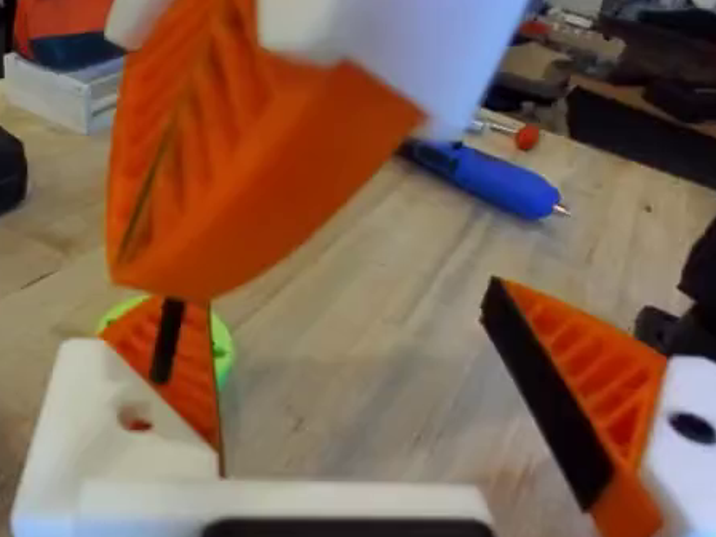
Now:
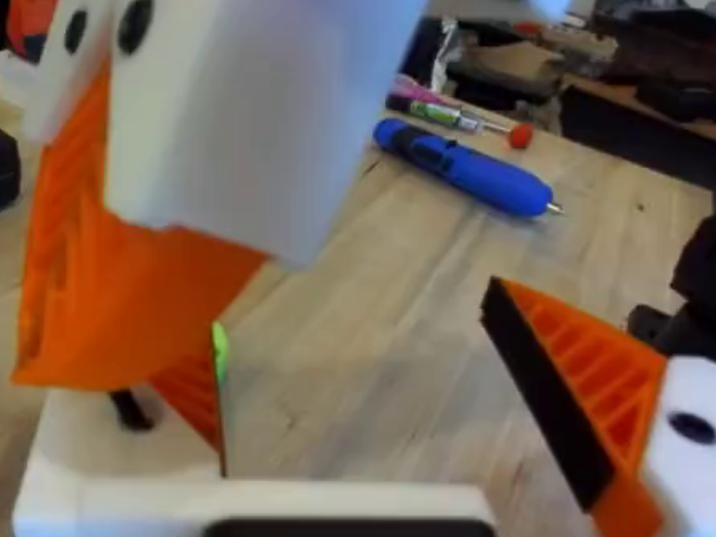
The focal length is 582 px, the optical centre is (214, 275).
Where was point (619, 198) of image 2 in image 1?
[626, 199]
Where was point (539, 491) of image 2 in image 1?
[545, 493]
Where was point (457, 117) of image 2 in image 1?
hidden
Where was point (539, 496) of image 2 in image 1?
[545, 498]
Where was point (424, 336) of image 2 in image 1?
[429, 338]
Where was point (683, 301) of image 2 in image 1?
[691, 303]
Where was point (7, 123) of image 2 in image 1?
[13, 126]
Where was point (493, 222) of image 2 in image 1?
[498, 224]
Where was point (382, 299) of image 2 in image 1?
[388, 301]
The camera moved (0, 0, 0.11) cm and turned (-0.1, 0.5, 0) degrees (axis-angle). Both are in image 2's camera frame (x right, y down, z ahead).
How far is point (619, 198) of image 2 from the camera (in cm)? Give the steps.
Same point in image 1: (626, 199)
Lens distortion: small
Corrected for the turn = (626, 199) rotated by (0.1, -0.5, 0) degrees = (619, 198)
Shift in x = 619 - 619 = 0 px, too small to triangulate
Depth ≈ 69.6 cm
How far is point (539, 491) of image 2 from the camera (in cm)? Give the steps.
Same point in image 1: (545, 493)
Lens distortion: small
Corrected for the turn = (545, 493) rotated by (0.1, -0.5, 0) degrees = (538, 491)
Shift in x = 538 - 539 = -1 px, too small to triangulate
Depth ≈ 34.4 cm
